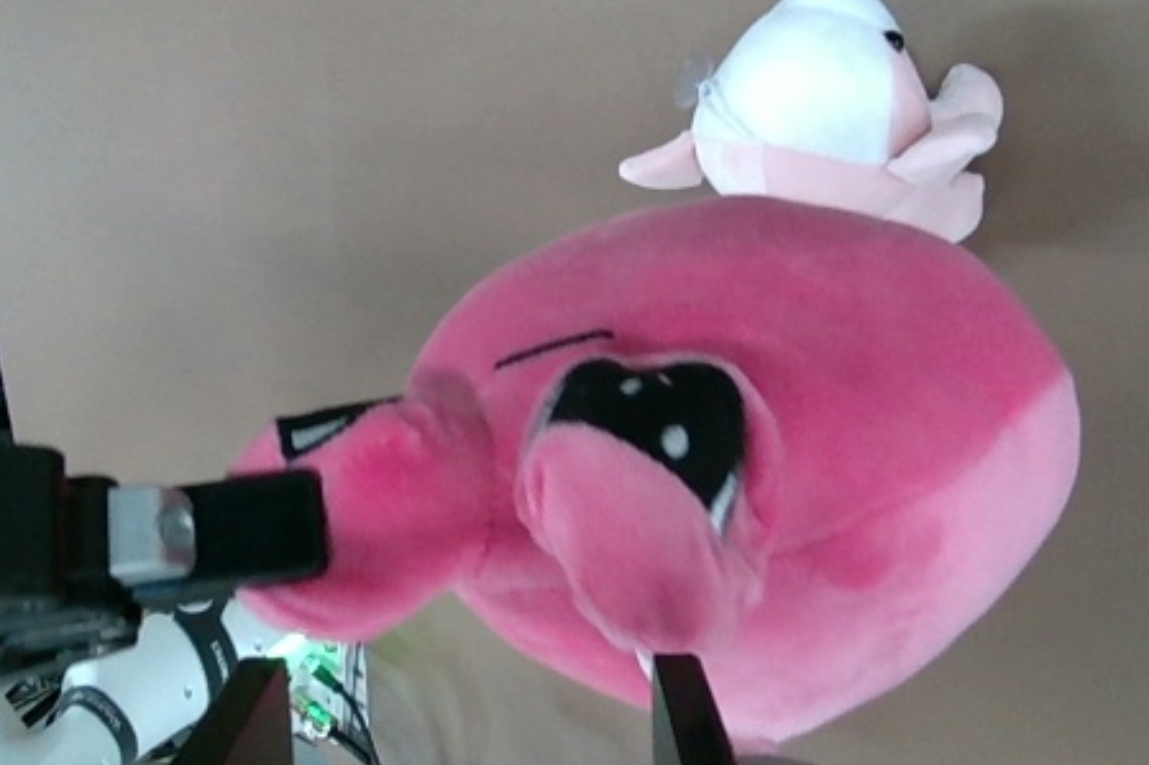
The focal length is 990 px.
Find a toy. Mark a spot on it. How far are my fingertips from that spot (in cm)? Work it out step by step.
Where the fingertips would meet: at (468, 697), depth ≈ 16.4 cm
Toy: at (835, 461), depth ≈ 21.3 cm
Forward = object depth - fingertip depth = 21.3 - 16.4 = 4.9 cm
Right of the fingertips ≈ 7.6 cm
Down from the fingertips ≈ -3.3 cm
Straight-line distance = √(forward² + right² + down²) = √(4.9² + 7.6² + (-3.3)²) = 9.6 cm
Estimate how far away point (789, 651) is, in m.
0.21
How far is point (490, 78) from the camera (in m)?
0.73
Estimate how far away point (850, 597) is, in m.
0.22
